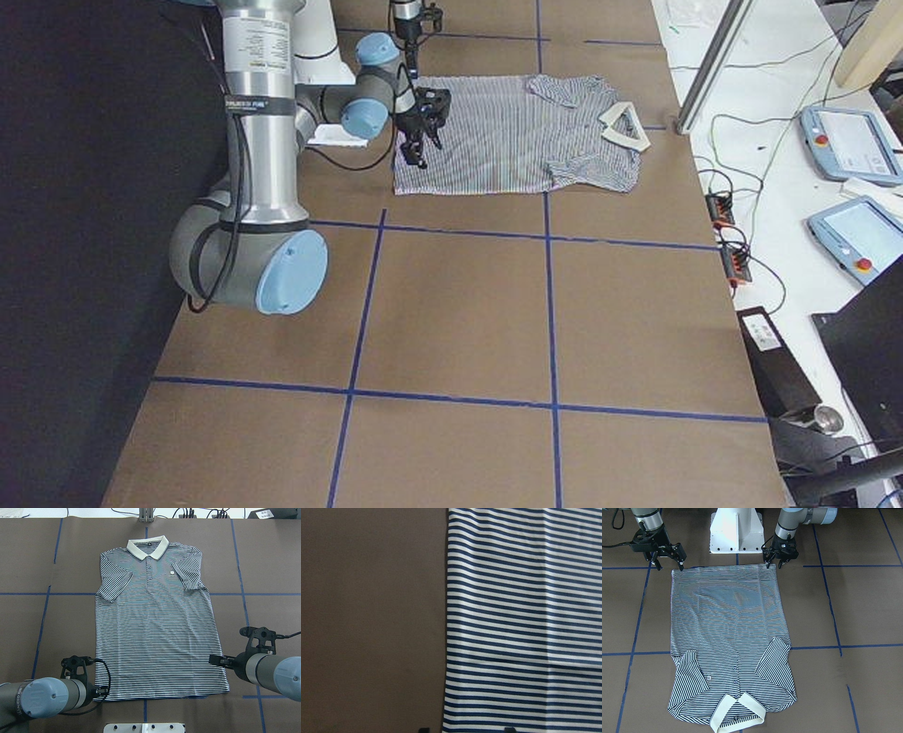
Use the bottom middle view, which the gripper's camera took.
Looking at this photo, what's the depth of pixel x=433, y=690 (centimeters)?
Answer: 17.0 cm
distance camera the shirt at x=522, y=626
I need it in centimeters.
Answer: 18.2 cm
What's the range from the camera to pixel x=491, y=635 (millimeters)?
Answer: 178 mm
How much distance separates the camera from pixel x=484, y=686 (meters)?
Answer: 0.173 m
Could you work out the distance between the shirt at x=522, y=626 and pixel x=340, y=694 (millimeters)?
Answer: 151 mm
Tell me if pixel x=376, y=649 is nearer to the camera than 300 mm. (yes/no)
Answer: Yes
